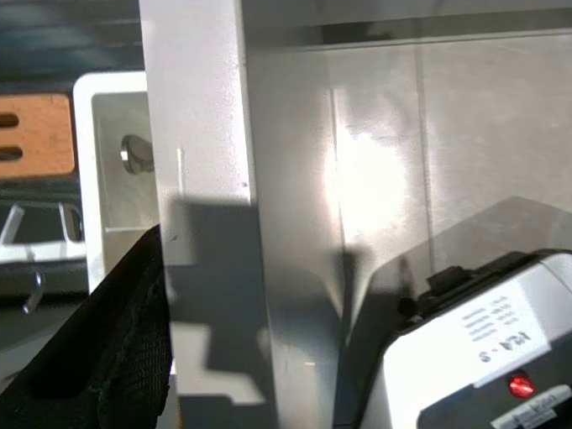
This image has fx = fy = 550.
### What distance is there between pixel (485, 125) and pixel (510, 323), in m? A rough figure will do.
0.37m.

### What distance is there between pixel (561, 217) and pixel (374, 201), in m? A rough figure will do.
0.29m.

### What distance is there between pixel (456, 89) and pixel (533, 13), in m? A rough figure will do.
0.16m.

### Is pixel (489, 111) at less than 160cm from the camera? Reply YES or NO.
YES.

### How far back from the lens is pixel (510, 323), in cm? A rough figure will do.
58cm.

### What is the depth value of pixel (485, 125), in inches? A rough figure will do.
33in.

